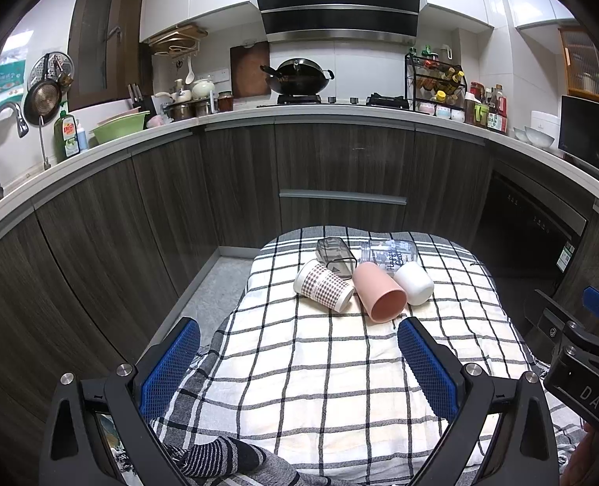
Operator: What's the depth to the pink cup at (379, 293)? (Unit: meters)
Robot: roughly 0.367 m
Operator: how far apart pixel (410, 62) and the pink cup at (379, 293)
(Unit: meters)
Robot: roughly 1.378 m
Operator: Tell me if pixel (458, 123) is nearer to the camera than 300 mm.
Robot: no
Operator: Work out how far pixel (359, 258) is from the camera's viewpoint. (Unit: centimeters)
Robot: roughly 55.5 cm
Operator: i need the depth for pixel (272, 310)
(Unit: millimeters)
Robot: roughly 425 mm
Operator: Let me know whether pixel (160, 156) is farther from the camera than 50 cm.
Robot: yes
